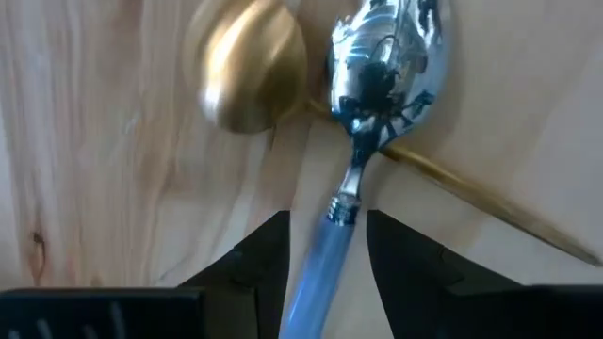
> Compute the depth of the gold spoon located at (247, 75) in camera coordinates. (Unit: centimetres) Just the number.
8.3
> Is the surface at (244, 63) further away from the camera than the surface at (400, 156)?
No.
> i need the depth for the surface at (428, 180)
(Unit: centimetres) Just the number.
10.9
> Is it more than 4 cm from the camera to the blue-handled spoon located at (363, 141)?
Yes.
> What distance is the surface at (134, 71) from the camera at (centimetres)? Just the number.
9.3
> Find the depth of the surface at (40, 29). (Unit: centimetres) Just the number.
8.8
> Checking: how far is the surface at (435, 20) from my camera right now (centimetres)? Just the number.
8.3
